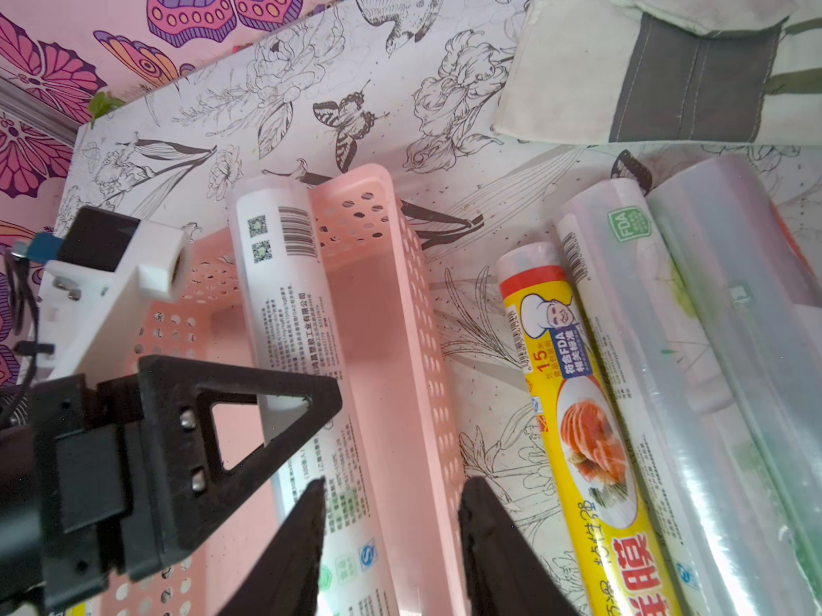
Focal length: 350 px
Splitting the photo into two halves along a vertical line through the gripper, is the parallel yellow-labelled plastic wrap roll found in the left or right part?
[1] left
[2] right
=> 2
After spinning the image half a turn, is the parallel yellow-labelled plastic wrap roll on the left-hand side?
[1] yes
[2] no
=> 1
